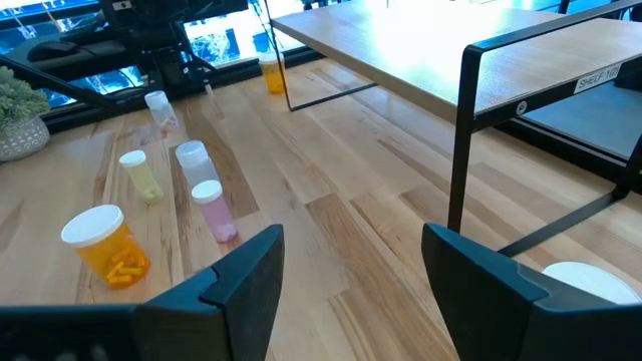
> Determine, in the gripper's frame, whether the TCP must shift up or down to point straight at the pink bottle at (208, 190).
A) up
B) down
B
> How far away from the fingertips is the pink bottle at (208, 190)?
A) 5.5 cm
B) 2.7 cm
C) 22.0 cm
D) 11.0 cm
C
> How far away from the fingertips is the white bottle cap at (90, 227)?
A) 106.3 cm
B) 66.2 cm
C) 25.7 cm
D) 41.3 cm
C
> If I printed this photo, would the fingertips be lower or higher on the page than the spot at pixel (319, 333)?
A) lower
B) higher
B
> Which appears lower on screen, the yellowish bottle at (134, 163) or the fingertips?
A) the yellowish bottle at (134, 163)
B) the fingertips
B
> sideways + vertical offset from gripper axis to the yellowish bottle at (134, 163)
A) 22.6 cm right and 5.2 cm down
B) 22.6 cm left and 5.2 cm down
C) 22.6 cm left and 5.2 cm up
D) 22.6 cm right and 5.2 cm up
B
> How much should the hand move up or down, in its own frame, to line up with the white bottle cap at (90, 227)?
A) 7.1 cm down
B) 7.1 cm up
A
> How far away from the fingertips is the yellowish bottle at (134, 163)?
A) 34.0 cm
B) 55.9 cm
A
